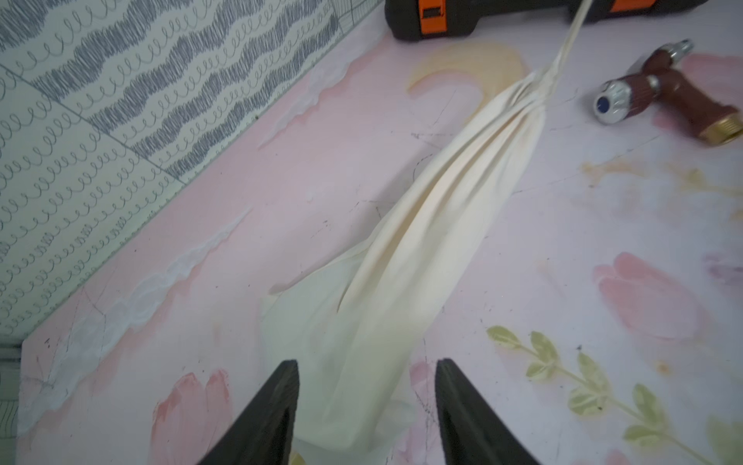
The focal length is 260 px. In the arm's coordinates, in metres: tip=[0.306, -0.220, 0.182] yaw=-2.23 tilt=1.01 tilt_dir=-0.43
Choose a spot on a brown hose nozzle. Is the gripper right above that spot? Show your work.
Brown hose nozzle: pixel (676, 92)
Going straight down, the gripper lands at: (432, 375)
Gap right in the picture ~ 0.257 m
Gap up in the picture ~ 0.219 m
Picture right, in the arm's axes = (cos(yaw), sin(yaw)) = (cos(-2.23), sin(-2.23)) = (-0.612, -0.790)
Picture up, in the arm's axes = (-sin(yaw), cos(yaw)) = (0.790, -0.612)
Move = gap right * picture right + gap up * picture up = 0.257 * (-0.612, -0.790) + 0.219 * (0.790, -0.612) = (0.016, -0.337) m
Goal = tip + move = (0.306, -0.220) + (0.016, -0.337) = (0.322, -0.557) m
Distance to move = sqrt(0.016**2 + (-0.337)**2) = 0.337 m
Lined up (within 0.02 m)? 0.337 >= 0.02, so no
